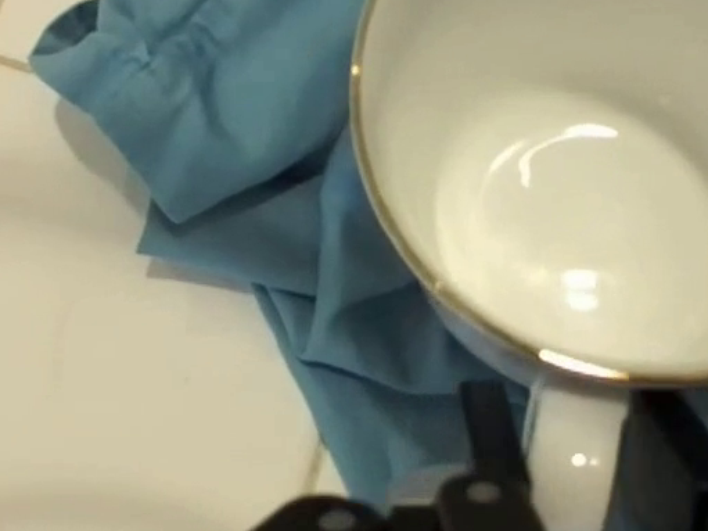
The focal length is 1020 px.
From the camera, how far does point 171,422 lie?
9.68 inches

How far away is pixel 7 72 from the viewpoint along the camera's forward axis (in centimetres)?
25.8

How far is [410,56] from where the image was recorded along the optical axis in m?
0.166

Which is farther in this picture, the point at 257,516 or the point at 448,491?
the point at 257,516

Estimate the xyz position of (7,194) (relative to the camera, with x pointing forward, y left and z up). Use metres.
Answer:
(0.254, 0.085, 0.017)

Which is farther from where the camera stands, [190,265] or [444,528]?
[190,265]

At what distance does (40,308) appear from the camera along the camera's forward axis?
9.84 inches

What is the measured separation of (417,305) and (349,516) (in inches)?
4.78

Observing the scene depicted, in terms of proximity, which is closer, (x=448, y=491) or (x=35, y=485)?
(x=448, y=491)

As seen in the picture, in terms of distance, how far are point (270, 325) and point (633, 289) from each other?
99 millimetres

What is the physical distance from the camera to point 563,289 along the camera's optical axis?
181 millimetres

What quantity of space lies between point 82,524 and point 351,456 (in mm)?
66

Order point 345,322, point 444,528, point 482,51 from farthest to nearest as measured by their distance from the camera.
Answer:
point 345,322
point 482,51
point 444,528

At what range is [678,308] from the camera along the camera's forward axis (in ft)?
0.589

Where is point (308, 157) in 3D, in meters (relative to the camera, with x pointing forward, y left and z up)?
(0.235, 0.010, 0.025)

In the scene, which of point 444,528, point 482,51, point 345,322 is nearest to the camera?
point 444,528

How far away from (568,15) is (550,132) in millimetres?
21

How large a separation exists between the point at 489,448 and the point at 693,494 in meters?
0.028

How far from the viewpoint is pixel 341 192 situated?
22.9 centimetres

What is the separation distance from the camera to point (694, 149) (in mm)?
184

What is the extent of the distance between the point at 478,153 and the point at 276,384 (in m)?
0.090

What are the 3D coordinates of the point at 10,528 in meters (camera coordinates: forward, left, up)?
(0.242, 0.081, -0.063)

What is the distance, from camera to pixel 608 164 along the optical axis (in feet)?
0.610
